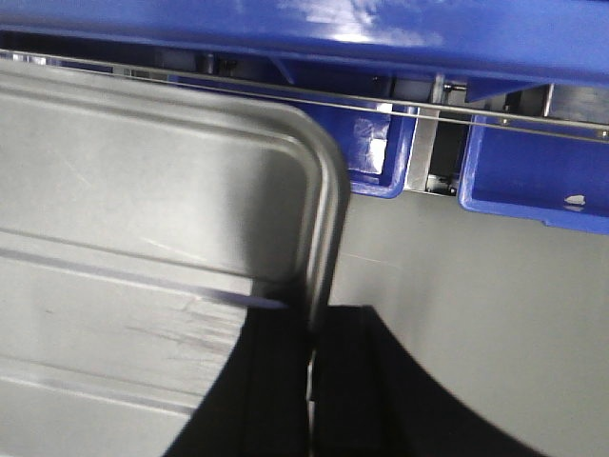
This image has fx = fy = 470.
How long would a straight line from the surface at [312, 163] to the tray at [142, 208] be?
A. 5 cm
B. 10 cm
A.

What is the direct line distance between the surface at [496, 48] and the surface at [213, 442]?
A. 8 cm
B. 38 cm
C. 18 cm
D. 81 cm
A.

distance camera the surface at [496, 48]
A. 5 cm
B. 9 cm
B.

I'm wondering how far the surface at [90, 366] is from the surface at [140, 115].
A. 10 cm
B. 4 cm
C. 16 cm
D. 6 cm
A.

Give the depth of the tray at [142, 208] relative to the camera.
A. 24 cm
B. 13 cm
B.

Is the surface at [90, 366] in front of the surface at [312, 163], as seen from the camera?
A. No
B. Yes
A.

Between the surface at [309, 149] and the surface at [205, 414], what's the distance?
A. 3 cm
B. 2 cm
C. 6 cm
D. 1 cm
C.

